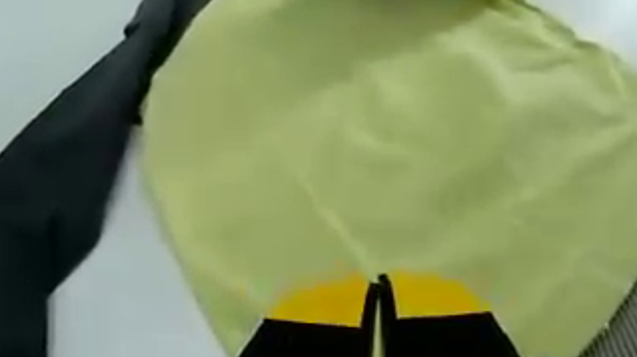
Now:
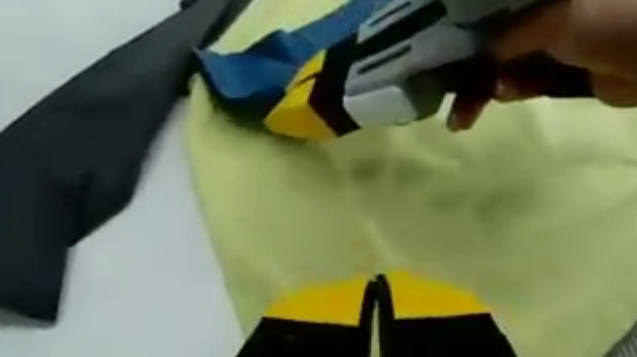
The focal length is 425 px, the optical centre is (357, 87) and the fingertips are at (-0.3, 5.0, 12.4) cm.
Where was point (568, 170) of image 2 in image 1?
[537, 134]
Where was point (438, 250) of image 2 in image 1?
[411, 238]
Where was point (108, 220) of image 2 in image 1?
[81, 260]
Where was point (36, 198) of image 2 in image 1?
[10, 249]
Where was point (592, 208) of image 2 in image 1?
[568, 170]
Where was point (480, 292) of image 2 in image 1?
[461, 274]
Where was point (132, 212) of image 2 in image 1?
[103, 248]
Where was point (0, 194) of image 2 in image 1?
out of view
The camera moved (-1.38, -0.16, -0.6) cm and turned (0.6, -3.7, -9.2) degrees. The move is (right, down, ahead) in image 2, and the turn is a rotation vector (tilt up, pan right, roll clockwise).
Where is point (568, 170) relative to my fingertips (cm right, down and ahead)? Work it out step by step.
Same point in image 1: (537, 134)
Lens distortion: too large to triangulate
Estimated depth ≈ 24.9 cm
Right of the camera ≈ 13.7 cm
Down from the camera ≈ 5.4 cm
Offset = (right, down, depth) - fingertips = (13.7, 5.4, 24.9) - (-0.3, 5.0, 12.4) = (14.0, 0.4, 12.5) cm
Would the fingertips close on that exact spot? no
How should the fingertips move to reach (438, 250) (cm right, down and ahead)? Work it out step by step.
Same point in image 1: (411, 238)
Lens distortion: too large to triangulate
Estimated depth ≈ 20.0 cm
Right of the camera ≈ 4.0 cm
Down from the camera ≈ 8.2 cm
Offset = (right, down, depth) - fingertips = (4.0, 8.2, 20.0) - (-0.3, 5.0, 12.4) = (4.3, 3.2, 7.6) cm
Would the fingertips close on that exact spot? no
